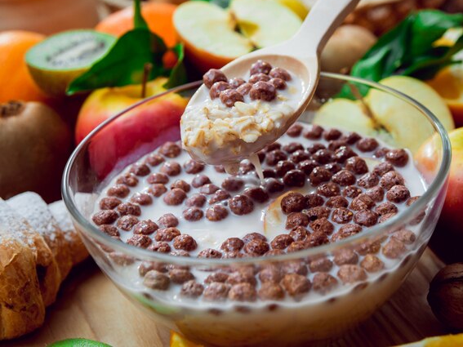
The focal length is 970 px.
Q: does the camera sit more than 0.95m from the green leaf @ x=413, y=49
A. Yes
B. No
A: B
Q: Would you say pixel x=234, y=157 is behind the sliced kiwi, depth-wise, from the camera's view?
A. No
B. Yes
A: A
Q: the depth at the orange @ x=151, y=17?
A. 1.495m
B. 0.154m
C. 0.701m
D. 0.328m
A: C
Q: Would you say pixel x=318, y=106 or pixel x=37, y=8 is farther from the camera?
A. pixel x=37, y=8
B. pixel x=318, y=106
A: A
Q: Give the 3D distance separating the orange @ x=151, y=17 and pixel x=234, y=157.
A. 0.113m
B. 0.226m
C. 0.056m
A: B
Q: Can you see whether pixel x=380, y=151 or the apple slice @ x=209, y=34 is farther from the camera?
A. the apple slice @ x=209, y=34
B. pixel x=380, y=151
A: A
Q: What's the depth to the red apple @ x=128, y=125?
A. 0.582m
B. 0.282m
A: A
